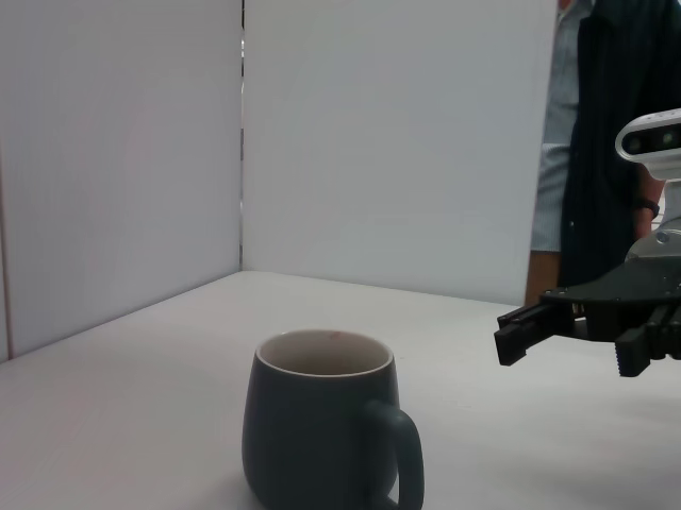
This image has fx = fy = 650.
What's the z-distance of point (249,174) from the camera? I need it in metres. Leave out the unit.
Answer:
0.950
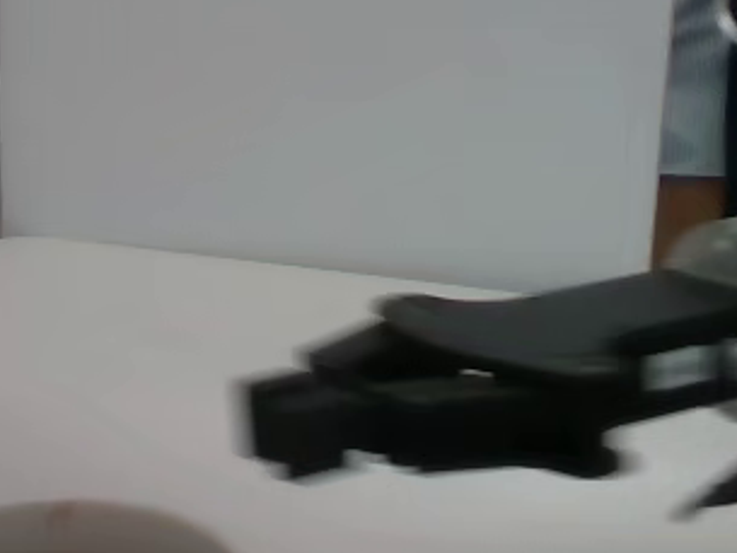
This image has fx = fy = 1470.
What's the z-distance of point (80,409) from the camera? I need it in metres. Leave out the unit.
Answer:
0.632
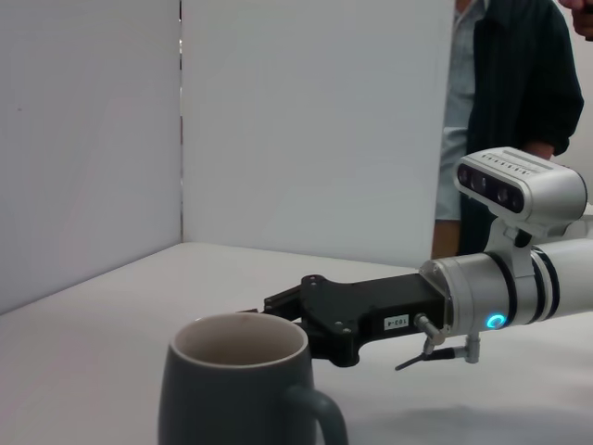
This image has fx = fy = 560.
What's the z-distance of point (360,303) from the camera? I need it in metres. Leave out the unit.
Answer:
0.371
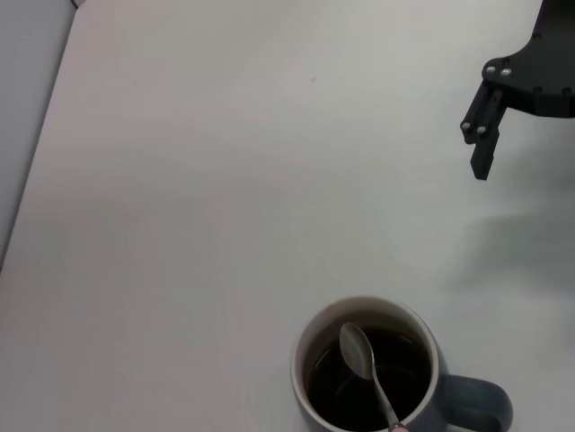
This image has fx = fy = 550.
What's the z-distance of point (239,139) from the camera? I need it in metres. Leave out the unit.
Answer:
0.528
